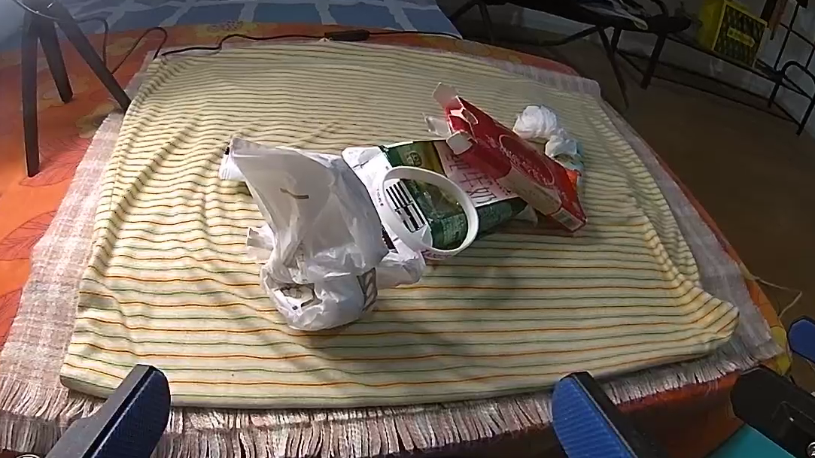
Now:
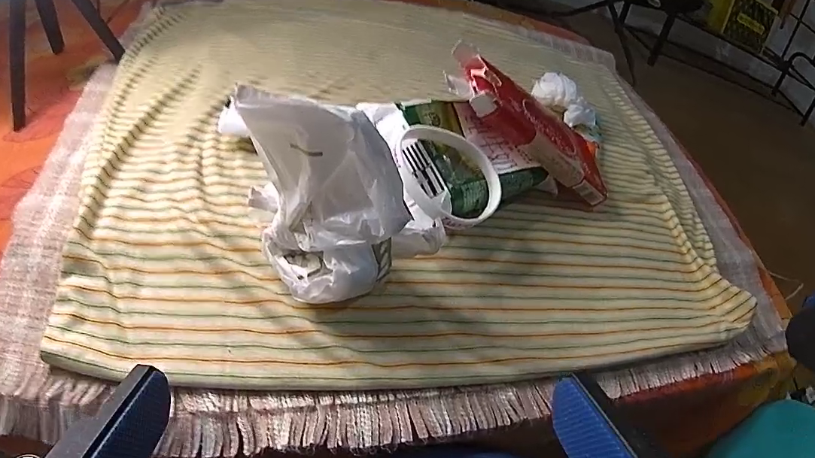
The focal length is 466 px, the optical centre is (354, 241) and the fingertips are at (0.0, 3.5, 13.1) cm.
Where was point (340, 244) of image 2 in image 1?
[328, 277]
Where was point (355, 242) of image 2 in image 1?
[342, 274]
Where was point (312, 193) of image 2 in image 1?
[302, 232]
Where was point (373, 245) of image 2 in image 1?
[358, 276]
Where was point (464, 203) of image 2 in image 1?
[445, 236]
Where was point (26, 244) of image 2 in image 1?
[45, 280]
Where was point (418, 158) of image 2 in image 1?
[400, 196]
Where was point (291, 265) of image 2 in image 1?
[286, 297]
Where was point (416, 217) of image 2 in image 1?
[399, 250]
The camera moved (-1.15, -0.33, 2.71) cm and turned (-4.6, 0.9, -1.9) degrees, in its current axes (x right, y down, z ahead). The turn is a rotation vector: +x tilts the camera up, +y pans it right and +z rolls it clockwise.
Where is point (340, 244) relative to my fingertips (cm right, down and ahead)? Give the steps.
Same point in image 1: (328, 277)
Lens distortion: small
Without the rotation = (328, 277) rotated by (4.6, -0.9, 1.9) degrees = (320, 239)
Shift in x = 320 - 340 = -20 px
Pixels from centre = 320 - 354 = -34 px
Depth = (focal length × move right - pixels from centre × move ahead) / shift = (466 × (-1.15) - (-34) × 2.71) / (-20) = (-535.9 - (-92.14)) / (-20) = -443.76 / (-20) = 22.2 cm
Right of the camera = (x - centre x) × depth / focal length = (340 - 354) × 22.2 / 466 = -0.7 cm
Down from the camera = (y - centre y) × depth / focal length = (244 - 241) × 22.2 / 466 = 0.1 cm
Offset = (right, down, depth) - fingertips = (-0.7, 0.1, 22.2) - (0.0, 3.5, 13.1) = (-0.7, -3.4, 9.1) cm
Is that point where the fingertips would close? no
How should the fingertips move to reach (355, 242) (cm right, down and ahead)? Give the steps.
Same point in image 1: (342, 274)
Lens distortion: small
Without the rotation = (342, 274) rotated by (4.6, -0.9, 1.9) degrees = (334, 236)
Shift in x = 334 - 355 = -21 px
Pixels from centre = 334 - 354 = -20 px
Depth = (focal length × move right - pixels from centre × move ahead) / shift = (466 × (-1.15) - (-20) × 2.71) / (-21) = (-535.9 - (-54.2)) / (-21) = -481.7 / (-21) = 22.9 cm
Right of the camera = (x - centre x) × depth / focal length = (355 - 354) × 22.9 / 466 = 0.0 cm
Down from the camera = (y - centre y) × depth / focal length = (242 - 241) × 22.9 / 466 = 0.0 cm
Offset = (right, down, depth) - fingertips = (0.0, 0.0, 22.9) - (0.0, 3.5, 13.1) = (0.0, -3.5, 9.8) cm
Is that point where the fingertips would close? no
